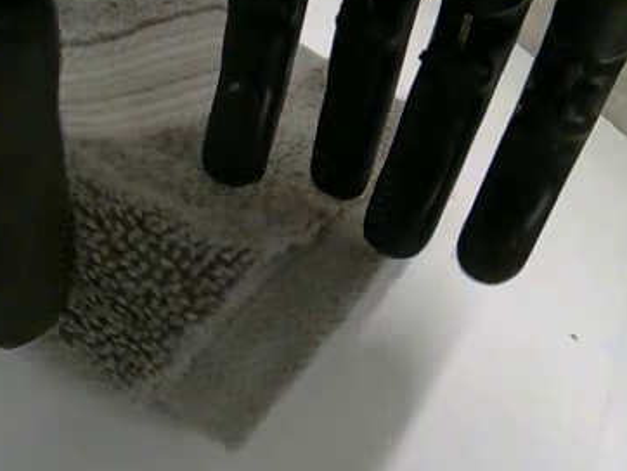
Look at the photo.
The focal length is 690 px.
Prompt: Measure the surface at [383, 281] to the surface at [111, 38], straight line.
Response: They're about 108 mm apart.

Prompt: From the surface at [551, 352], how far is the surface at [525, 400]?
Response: Roughly 38 mm.

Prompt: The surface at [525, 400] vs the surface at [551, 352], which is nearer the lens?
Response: Closer: the surface at [525, 400]

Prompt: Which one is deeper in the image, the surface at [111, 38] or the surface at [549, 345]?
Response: The surface at [549, 345], I'd say.

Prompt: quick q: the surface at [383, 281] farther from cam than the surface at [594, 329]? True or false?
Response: false

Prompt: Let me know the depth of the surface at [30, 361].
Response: Roughly 124 mm.

